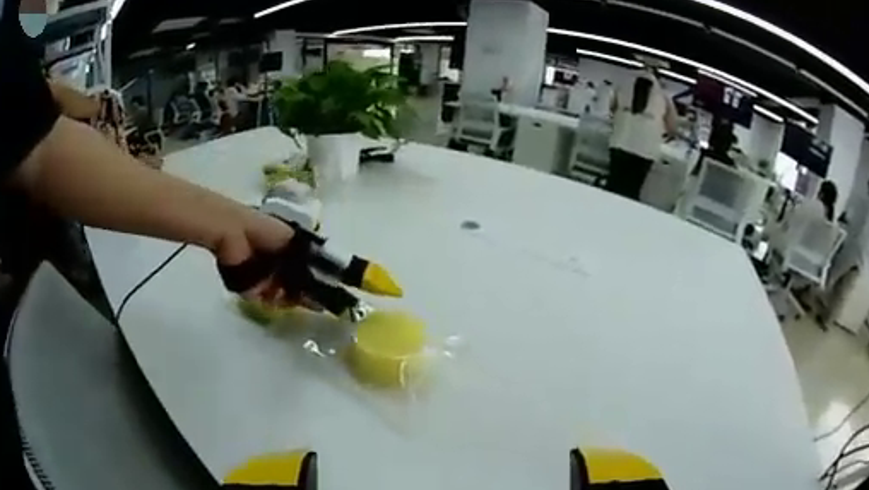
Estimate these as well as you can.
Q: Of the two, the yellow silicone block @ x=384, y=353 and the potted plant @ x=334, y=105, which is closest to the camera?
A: yellow silicone block
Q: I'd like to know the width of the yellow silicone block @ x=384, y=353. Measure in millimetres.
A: 80
